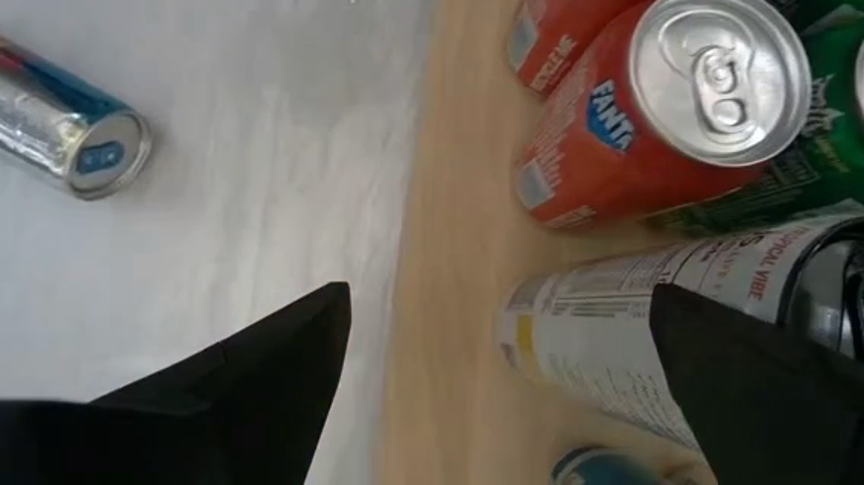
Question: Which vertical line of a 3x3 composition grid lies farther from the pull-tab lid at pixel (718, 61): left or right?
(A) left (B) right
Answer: (A)

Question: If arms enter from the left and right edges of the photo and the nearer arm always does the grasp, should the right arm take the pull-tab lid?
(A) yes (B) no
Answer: (A)

